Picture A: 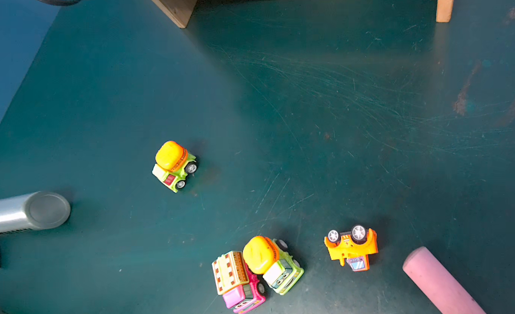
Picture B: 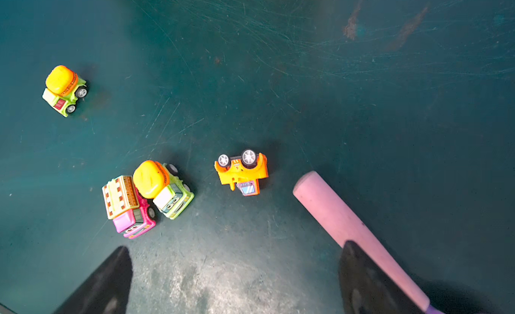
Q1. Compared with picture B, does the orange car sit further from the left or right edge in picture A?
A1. left

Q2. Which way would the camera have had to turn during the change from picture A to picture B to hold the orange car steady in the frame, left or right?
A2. left

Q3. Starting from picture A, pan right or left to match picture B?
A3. right

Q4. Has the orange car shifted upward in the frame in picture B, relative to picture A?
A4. yes

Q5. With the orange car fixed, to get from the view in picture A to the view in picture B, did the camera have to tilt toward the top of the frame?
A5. no

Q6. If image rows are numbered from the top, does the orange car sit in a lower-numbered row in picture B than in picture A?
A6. yes

